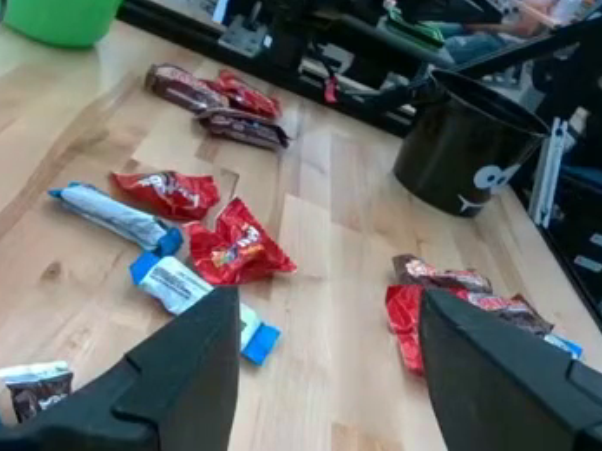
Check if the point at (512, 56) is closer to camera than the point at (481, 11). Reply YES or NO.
NO
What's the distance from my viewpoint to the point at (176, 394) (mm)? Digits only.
65
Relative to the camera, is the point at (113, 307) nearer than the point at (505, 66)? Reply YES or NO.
YES
